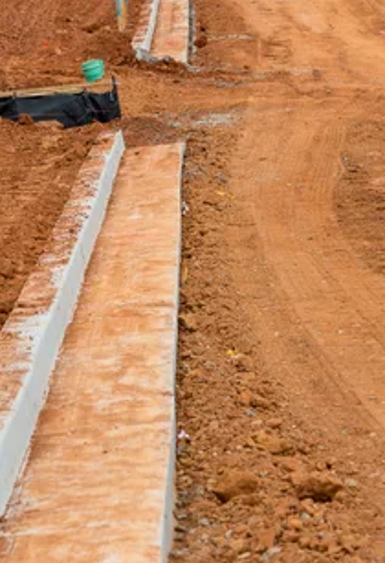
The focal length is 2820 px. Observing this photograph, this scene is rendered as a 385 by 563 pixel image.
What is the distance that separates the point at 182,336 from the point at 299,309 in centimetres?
122

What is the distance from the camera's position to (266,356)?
14017 millimetres

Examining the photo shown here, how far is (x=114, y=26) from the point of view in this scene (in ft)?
130

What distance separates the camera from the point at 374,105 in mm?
28975

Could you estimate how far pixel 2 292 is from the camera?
15231mm

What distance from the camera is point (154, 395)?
11987 mm

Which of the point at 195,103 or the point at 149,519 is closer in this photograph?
the point at 149,519

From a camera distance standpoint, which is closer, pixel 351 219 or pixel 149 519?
pixel 149 519

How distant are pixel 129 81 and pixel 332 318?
16936mm

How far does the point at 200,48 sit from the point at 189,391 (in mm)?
25115

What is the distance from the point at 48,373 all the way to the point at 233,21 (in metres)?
30.2

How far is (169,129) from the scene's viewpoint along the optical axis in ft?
88.4

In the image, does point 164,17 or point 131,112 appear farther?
point 164,17

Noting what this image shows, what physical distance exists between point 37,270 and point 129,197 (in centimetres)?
534

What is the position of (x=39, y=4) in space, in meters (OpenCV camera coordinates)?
(-2.33, -4.21, 42.88)

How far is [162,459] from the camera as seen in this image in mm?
10463

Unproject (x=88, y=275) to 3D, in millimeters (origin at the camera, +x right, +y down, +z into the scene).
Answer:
(-603, -32, 16398)

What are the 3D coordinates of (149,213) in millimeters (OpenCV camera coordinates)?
(-299, -471, 19598)

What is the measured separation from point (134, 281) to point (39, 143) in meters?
9.10

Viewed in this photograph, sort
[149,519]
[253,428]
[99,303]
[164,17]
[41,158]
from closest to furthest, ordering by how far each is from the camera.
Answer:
[149,519]
[253,428]
[99,303]
[41,158]
[164,17]

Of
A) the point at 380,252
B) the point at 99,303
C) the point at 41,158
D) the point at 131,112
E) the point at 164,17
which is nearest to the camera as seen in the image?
the point at 99,303

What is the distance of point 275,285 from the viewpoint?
54.5ft

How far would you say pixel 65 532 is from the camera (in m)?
9.43
